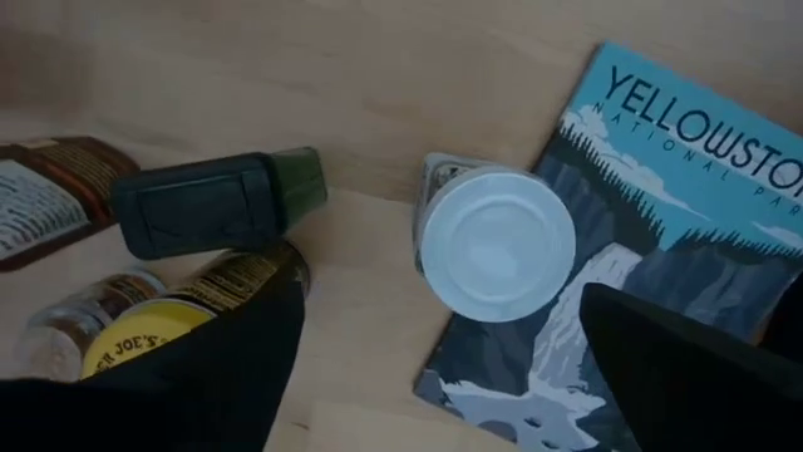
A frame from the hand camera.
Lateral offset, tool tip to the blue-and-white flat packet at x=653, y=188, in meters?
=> 0.125 m to the right.
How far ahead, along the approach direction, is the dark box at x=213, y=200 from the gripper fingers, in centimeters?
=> Approx. 3.8 cm.
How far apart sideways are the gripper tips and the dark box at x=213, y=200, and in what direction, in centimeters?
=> 7.6 cm to the left.
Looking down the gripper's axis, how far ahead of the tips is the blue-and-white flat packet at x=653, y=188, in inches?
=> Approx. 4.7 in.
